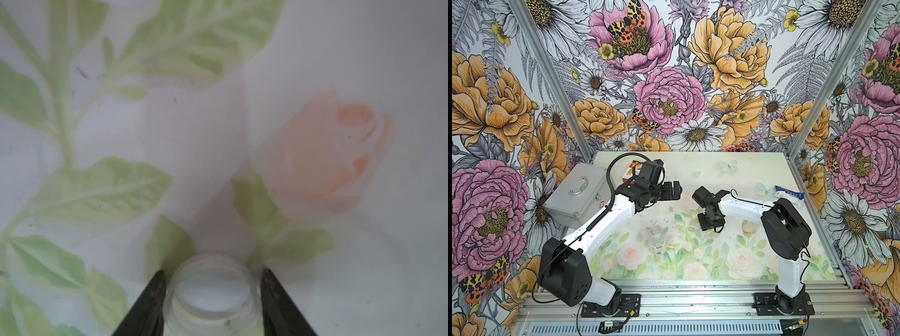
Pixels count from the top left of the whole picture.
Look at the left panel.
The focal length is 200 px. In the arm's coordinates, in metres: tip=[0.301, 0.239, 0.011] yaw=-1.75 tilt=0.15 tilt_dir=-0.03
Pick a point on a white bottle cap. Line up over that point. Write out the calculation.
White bottle cap: at (212, 296)
Spot straight below the gripper: (214, 278)
Offset right in the image ≈ -0.001 m
Offset up in the image ≈ -0.006 m
Image right, in the arm's axes = (cos(yaw), sin(yaw)) = (cos(-1.75), sin(-1.75)) = (-0.178, -0.984)
Image up, in the arm's axes = (-sin(yaw), cos(yaw)) = (0.984, -0.178)
Move = offset right * image right + offset up * image up = -0.001 * (-0.178, -0.984) + (-0.006) * (0.984, -0.178) = (-0.006, 0.002) m
Target = tip + move = (0.301, 0.239) + (-0.006, 0.002) = (0.295, 0.241) m
Length of the move = sqrt((-0.006)^2 + 0.002^2) = 0.006 m
Lined up before the move (within 0.02 m)? 0.006 < 0.02, so yes
